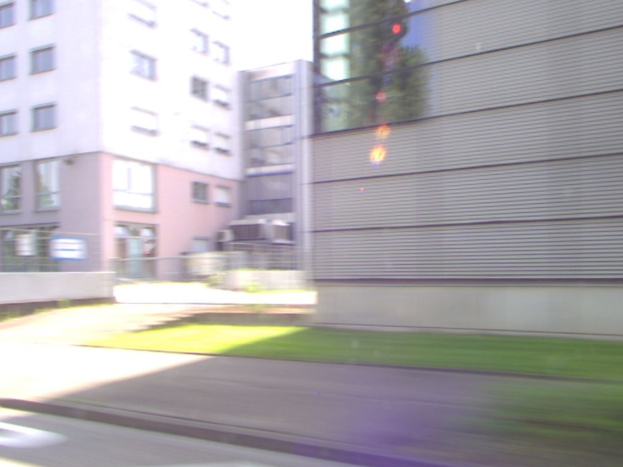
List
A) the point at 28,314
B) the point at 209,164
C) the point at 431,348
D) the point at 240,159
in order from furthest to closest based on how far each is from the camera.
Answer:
the point at 240,159
the point at 209,164
the point at 28,314
the point at 431,348

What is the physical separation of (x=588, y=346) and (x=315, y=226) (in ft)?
22.1

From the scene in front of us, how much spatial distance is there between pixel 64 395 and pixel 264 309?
9642mm

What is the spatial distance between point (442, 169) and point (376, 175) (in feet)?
5.15

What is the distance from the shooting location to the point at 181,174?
3789 centimetres

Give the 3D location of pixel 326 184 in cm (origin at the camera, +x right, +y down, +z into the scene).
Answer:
(36, -108, 1463)

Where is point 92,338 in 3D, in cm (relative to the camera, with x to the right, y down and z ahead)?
(-485, 226, 1384)

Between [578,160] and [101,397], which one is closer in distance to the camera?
[101,397]

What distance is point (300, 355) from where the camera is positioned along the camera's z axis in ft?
34.5

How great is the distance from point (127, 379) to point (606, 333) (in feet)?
27.6

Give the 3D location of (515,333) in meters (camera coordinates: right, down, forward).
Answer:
(4.06, 1.91, 12.11)

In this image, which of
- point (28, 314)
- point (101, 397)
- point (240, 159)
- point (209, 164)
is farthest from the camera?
point (240, 159)

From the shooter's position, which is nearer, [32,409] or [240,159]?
[32,409]

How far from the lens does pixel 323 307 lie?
14.6 metres

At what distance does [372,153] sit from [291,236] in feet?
97.8

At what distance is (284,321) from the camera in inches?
599

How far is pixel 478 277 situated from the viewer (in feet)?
41.1

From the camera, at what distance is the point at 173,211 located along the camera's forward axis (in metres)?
37.1

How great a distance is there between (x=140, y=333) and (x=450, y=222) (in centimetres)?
755

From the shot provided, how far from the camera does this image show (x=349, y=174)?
14.4 metres

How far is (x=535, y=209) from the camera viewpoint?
12.0 metres

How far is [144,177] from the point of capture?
3538 cm

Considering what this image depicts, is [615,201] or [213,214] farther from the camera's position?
[213,214]
